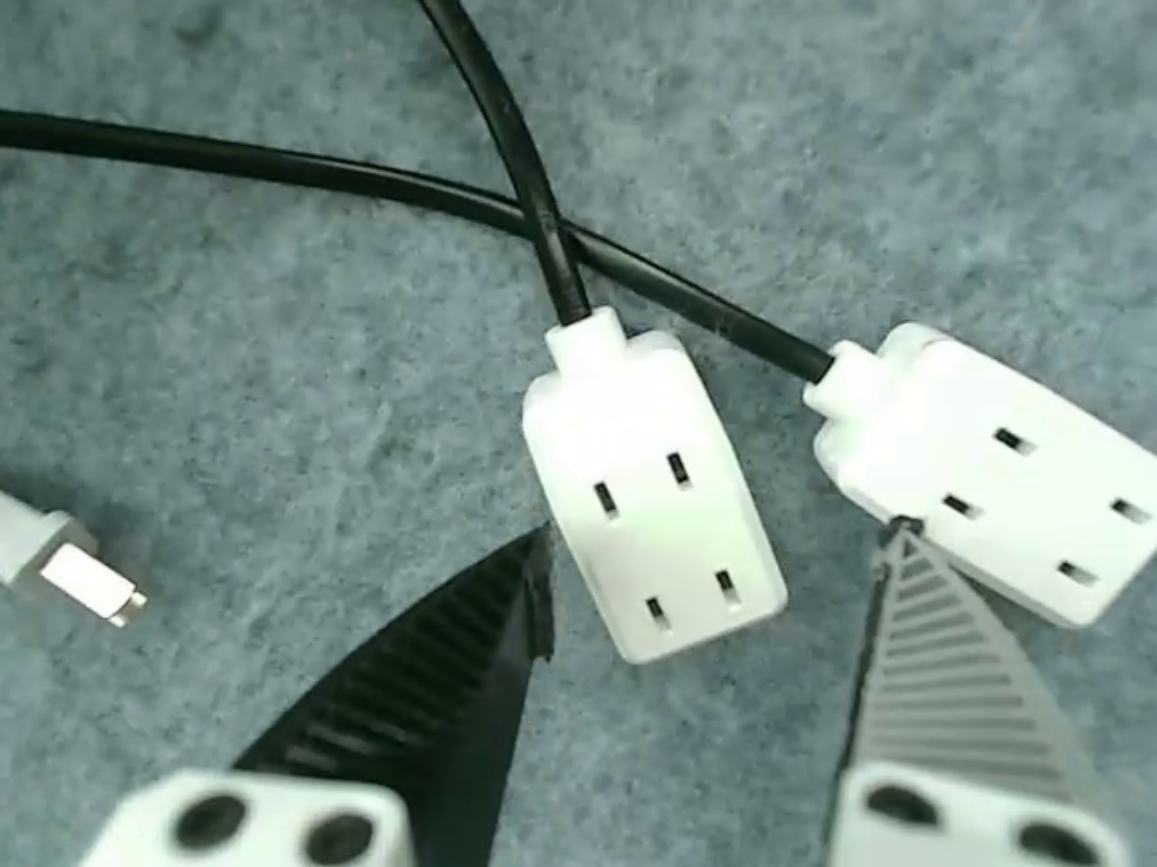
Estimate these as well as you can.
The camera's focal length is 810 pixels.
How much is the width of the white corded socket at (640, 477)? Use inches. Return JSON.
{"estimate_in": 1.1}

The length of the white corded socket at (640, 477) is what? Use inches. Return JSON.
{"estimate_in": 2.2}

